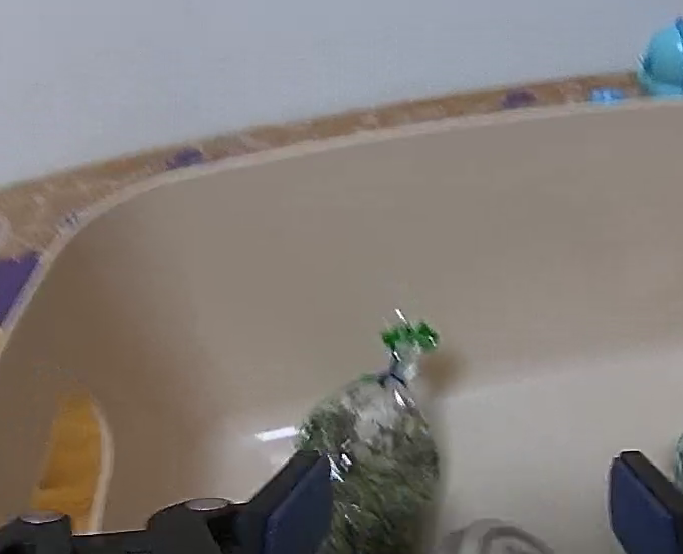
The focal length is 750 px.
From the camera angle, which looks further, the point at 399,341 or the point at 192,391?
the point at 192,391

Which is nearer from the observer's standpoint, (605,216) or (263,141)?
(605,216)

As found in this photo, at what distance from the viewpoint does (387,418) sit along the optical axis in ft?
0.814

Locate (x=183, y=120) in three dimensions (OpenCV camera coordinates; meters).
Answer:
(-0.123, -0.119, 0.562)

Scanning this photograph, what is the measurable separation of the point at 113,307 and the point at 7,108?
1.243 ft

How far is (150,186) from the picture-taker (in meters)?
0.245

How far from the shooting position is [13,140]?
55.7 cm

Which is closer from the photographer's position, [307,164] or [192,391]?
[307,164]

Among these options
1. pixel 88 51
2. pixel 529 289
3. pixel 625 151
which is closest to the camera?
pixel 625 151

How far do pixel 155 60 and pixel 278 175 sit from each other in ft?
1.098

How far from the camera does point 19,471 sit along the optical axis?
0.578 feet

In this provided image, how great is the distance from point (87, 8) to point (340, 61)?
19.6 centimetres

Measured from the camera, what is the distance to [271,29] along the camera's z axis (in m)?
0.528

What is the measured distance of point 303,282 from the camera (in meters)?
0.270

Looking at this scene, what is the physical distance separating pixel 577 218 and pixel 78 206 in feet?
1.237

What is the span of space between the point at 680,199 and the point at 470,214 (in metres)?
0.079

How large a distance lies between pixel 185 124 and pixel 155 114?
0.025m

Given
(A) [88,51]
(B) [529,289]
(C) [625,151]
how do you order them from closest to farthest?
(C) [625,151]
(B) [529,289]
(A) [88,51]

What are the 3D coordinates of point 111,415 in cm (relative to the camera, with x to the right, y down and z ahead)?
(-7.6, 4.4, 23.6)

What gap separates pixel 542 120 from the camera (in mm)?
240

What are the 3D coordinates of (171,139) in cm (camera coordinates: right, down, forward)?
(-13.4, -10.6, 57.1)

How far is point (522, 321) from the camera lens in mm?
284

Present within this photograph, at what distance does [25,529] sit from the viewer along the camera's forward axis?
94 millimetres
